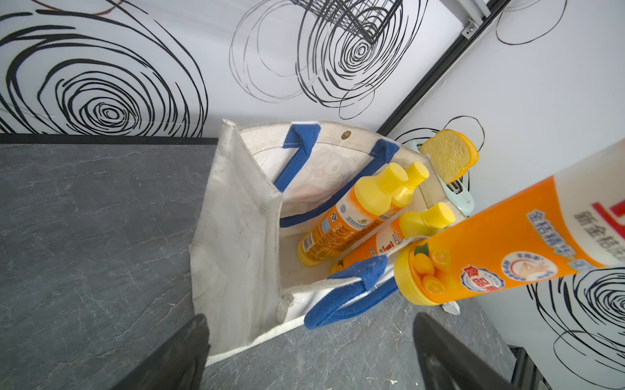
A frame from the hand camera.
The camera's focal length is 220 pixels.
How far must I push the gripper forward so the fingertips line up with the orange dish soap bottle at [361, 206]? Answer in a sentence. Measured along the approach axis, the fingertips are short of the orange dish soap bottle at [361, 206] by 188 mm.
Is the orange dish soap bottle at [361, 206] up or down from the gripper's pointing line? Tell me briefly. It's down.
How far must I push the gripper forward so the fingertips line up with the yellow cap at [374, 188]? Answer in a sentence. Measured along the approach axis, the fingertips are short of the yellow cap at [374, 188] by 189 mm.
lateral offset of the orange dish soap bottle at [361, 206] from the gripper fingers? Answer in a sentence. The lateral offset of the orange dish soap bottle at [361, 206] from the gripper fingertips is 67 mm to the right.
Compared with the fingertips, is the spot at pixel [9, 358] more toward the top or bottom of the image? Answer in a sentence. The spot at pixel [9, 358] is nearer the bottom of the image than the fingertips.
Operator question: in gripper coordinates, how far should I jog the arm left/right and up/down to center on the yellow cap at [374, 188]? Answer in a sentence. The gripper should go 82 mm to the right and 28 mm down.
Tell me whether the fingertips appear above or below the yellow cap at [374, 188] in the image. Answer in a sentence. The fingertips appear below the yellow cap at [374, 188] in the image.
